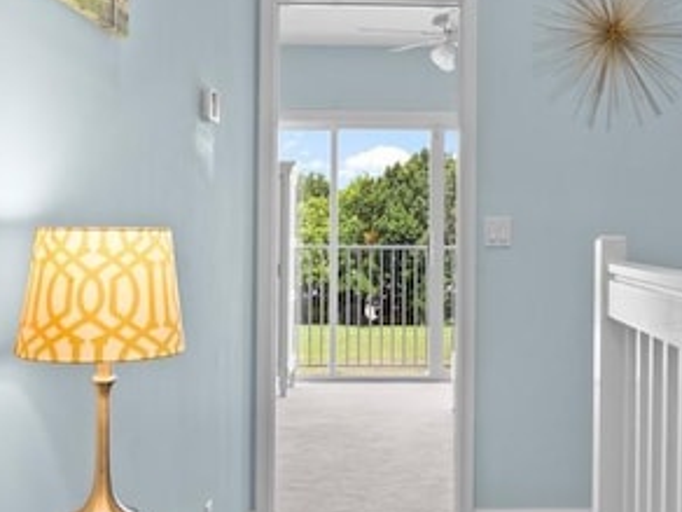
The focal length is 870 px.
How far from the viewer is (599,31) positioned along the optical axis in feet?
10.8

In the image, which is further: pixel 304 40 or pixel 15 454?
pixel 304 40

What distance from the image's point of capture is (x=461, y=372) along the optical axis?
3.38 metres

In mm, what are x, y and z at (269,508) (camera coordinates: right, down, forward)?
(-267, 973, 3455)

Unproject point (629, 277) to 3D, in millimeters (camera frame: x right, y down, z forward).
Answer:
(624, 45, 1826)

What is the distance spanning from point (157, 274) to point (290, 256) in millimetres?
5039

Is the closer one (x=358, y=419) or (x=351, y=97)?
(x=358, y=419)

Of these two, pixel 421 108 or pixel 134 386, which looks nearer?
pixel 134 386

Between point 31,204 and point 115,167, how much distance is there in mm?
412

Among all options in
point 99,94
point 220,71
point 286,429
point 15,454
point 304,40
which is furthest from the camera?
point 304,40

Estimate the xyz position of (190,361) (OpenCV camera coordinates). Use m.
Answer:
(-0.40, 0.28, 2.39)

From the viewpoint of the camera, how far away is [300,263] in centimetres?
704

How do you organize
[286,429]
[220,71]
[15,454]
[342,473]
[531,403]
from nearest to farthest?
[15,454] → [220,71] → [531,403] → [342,473] → [286,429]

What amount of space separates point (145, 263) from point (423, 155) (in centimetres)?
577

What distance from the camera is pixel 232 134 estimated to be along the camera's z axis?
3.00m

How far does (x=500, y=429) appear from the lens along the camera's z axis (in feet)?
11.2

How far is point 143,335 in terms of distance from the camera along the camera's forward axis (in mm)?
1182

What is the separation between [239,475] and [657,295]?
1.95 meters

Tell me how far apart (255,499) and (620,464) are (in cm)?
176

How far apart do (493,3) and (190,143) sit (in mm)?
1541

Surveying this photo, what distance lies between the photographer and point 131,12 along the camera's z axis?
6.10ft

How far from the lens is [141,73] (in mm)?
1934

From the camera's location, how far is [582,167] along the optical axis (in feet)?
11.0
